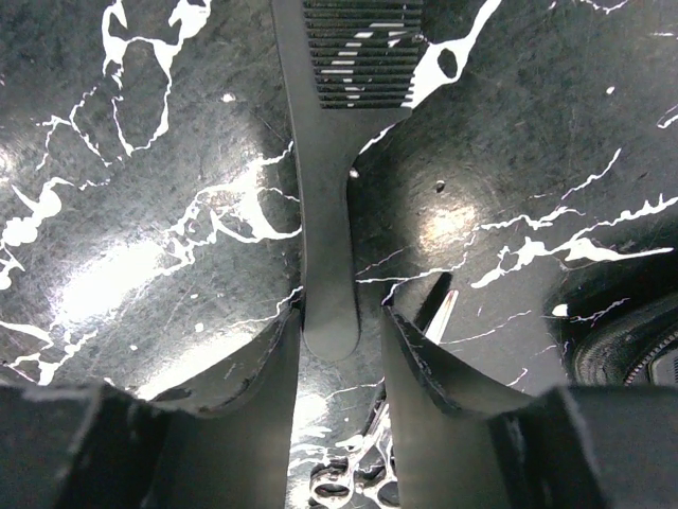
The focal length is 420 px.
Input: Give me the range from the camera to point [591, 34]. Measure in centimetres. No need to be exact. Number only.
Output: 10
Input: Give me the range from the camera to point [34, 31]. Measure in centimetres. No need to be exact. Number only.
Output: 10
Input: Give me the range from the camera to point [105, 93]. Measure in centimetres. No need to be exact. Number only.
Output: 11
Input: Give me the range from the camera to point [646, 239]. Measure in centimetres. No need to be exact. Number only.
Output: 13
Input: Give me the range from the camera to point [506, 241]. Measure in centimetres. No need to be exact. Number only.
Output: 13
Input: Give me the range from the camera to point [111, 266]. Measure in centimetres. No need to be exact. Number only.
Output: 14
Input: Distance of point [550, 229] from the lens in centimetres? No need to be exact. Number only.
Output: 13
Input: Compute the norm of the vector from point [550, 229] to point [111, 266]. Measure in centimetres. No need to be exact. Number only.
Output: 15
